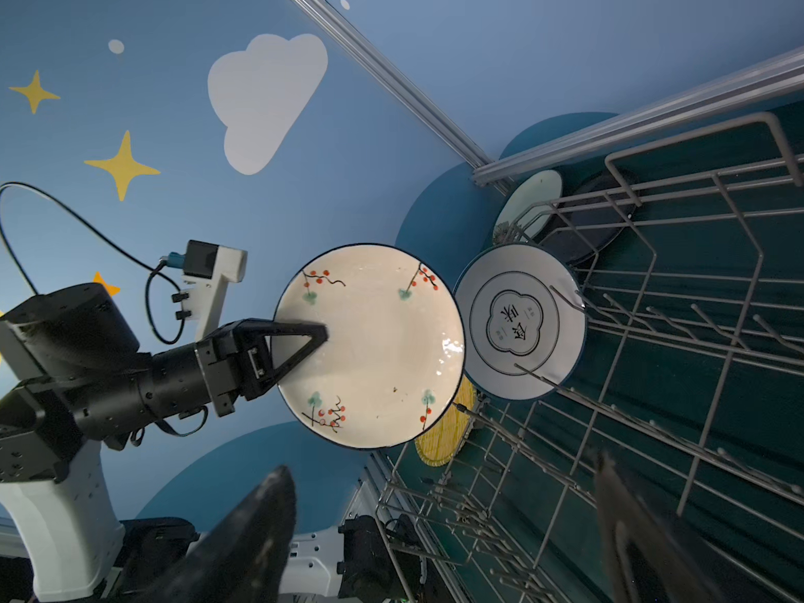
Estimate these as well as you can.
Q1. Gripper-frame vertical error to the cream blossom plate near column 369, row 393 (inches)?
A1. down 6.9 inches

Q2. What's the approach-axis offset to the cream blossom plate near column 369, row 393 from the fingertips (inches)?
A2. roughly 8.5 inches

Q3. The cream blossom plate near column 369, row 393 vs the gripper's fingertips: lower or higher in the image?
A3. higher

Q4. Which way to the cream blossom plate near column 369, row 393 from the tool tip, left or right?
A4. left

